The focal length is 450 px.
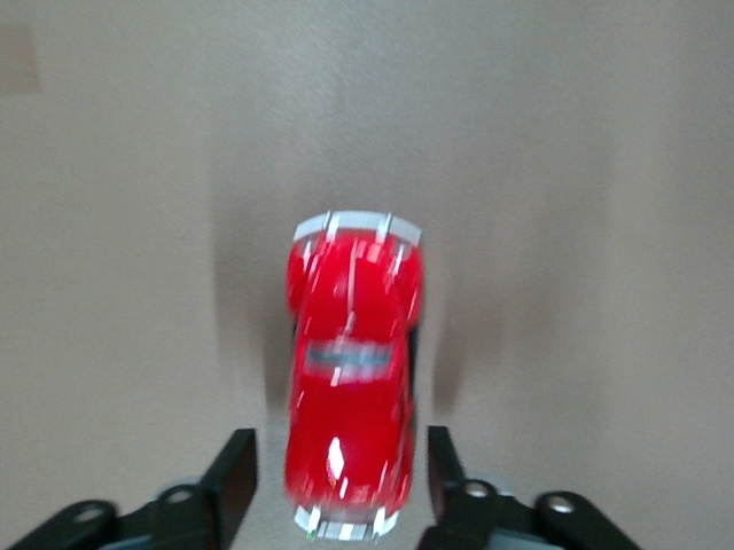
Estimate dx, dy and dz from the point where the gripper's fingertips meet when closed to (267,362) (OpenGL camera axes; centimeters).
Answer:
(-2.8, 3.1, -0.2)

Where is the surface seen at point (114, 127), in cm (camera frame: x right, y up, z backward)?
(-9.2, 5.4, -15.7)

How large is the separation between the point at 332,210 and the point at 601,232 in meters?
0.097

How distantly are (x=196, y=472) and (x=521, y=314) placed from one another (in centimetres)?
13.9

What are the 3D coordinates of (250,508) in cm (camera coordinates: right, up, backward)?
(-4.7, -9.0, -17.4)

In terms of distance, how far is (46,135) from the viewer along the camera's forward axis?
158mm

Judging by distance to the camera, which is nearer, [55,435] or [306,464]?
[306,464]

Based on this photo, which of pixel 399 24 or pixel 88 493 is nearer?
pixel 399 24

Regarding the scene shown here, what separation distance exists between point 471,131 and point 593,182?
0.047 metres

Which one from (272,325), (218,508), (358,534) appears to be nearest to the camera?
(218,508)

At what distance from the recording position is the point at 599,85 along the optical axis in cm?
15.2

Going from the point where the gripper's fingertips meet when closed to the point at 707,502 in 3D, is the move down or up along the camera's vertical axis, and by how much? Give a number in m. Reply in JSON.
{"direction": "down", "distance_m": 0.023}

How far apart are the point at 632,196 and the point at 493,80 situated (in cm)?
6.4

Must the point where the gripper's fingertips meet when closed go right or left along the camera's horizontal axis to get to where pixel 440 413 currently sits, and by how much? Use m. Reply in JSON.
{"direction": "right", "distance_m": 0.037}

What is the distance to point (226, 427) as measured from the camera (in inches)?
6.70

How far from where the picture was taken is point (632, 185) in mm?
156

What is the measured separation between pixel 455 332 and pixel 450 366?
1.3cm

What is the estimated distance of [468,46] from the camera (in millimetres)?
152

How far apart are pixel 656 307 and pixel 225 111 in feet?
0.560

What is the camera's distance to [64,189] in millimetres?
160

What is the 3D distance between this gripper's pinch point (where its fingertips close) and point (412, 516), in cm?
4.1

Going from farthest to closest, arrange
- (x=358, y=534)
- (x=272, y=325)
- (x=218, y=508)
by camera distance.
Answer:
(x=272, y=325)
(x=358, y=534)
(x=218, y=508)

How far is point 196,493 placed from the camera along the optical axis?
0.376ft

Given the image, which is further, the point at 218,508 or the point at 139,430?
the point at 139,430

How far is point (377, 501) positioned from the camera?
0.138 m

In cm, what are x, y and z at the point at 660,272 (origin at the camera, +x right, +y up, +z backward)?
(10.5, 0.3, -16.0)

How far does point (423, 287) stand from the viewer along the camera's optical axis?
0.525 feet
